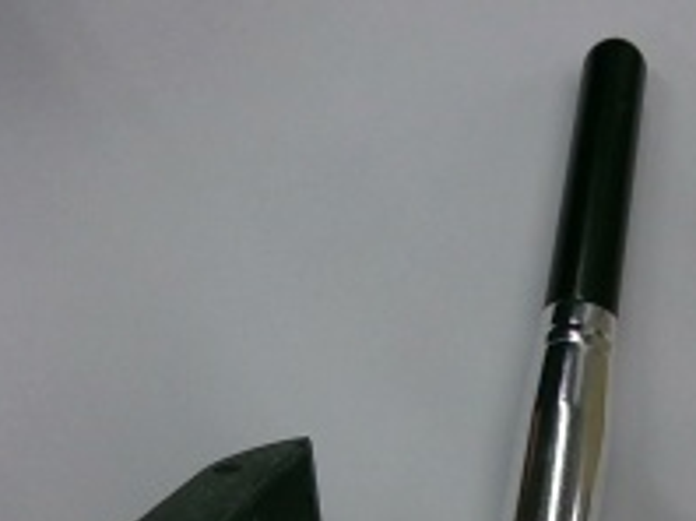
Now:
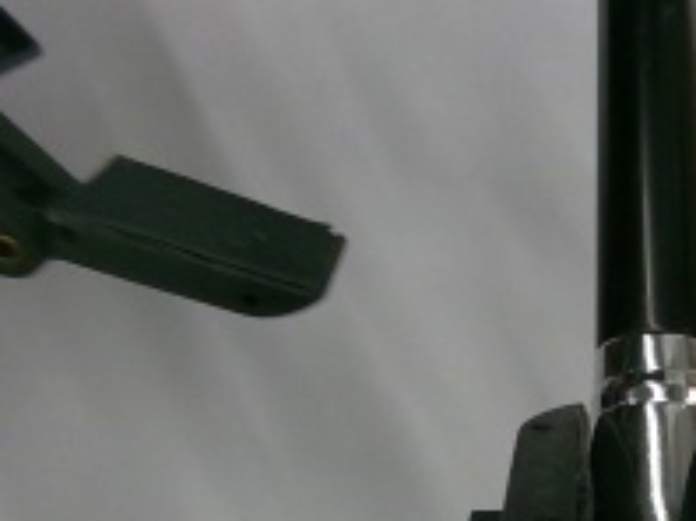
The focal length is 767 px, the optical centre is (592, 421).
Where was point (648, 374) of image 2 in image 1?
moved
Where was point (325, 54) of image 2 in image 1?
[247, 269]
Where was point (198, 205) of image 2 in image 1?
moved
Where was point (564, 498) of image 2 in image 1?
on the gripper
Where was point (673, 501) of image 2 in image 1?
moved
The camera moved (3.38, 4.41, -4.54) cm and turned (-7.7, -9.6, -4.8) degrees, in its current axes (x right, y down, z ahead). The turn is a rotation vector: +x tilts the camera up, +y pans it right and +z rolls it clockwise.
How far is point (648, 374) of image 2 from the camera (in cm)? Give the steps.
Same point in image 1: it moved, so can't triangulate
Estimated depth ~ 8.6 cm
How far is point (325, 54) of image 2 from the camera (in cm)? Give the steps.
Same point in image 1: (247, 269)
Lens distortion: small
Without the rotation = (247, 269) rotated by (7.7, 9.6, 4.8) degrees = (400, 147)
Shift in y = 147 - 54 = 93 px
Pixels from centre = 147 - 421 = -274 px
Depth = (focal length * move down - pixels from centre * move ahead) / shift = (767 * 4.41 - (-274) * (-4.54)) / 93 = (3382.47 - 1243.96) / 93 = 2138.51 / 93 = 23.0 cm
